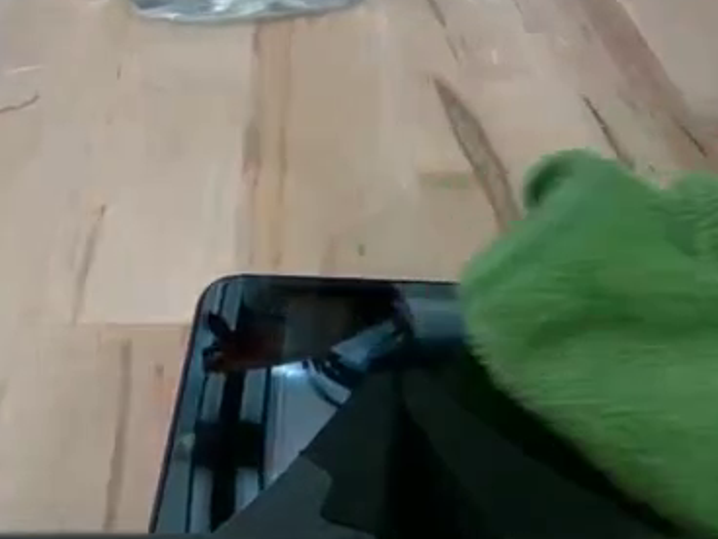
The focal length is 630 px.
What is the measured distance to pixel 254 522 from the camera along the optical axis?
5.8cm

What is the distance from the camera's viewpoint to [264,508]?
0.061 metres

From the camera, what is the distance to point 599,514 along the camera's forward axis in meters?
0.061

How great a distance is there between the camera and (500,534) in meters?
0.058

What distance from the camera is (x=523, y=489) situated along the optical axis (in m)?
0.066

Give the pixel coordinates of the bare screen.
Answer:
(278, 362)
